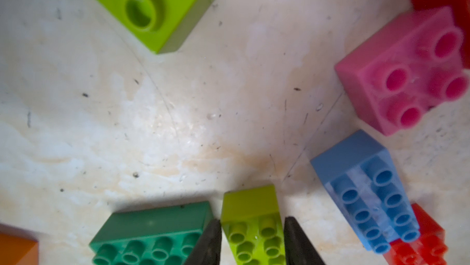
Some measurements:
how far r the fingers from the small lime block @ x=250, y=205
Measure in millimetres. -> 15 millimetres
